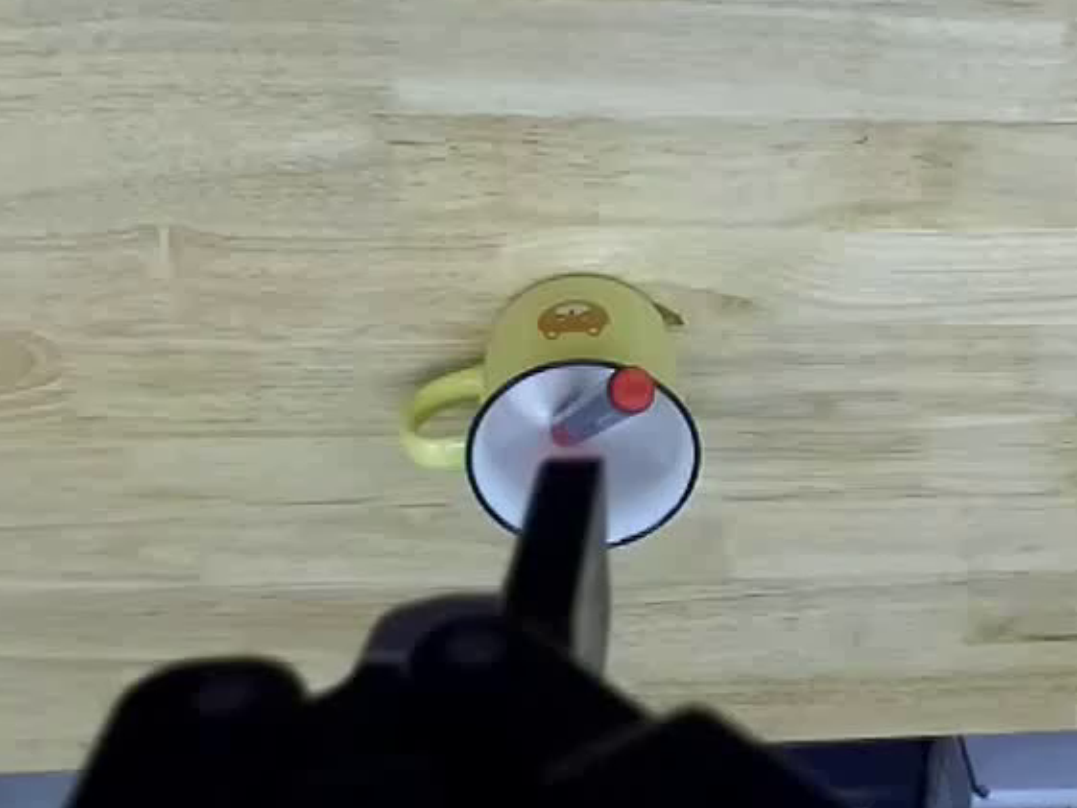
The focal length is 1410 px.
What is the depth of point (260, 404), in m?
0.659
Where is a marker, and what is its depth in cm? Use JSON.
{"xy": [605, 405], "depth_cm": 55.6}
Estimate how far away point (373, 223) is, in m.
0.616
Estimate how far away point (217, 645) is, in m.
0.735
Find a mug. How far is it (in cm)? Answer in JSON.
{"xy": [644, 478], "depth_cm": 60.9}
